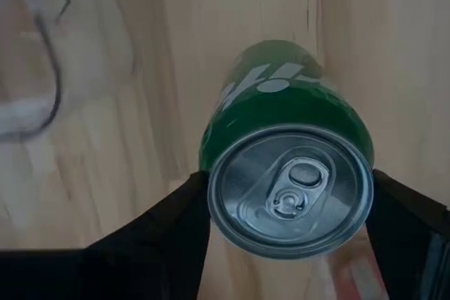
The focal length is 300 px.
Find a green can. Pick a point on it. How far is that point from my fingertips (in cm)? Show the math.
Where the fingertips would meet: pixel (278, 188), depth: about 11.0 cm
Green can: pixel (287, 152), depth: about 9.0 cm
Ahead = object depth - fingertip depth = 9.0 - 11.0 = -2.0 cm
Right of the fingertips: about 0.1 cm
Down from the fingertips: about -1.4 cm
Straight-line distance = sqrt(ahead^2 + right^2 + down^2) = sqrt((-2.0)^2 + 0.1^2 + (-1.4)^2) = 2.4 cm
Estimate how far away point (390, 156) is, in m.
0.234
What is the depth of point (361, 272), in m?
0.240
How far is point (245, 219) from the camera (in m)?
0.097
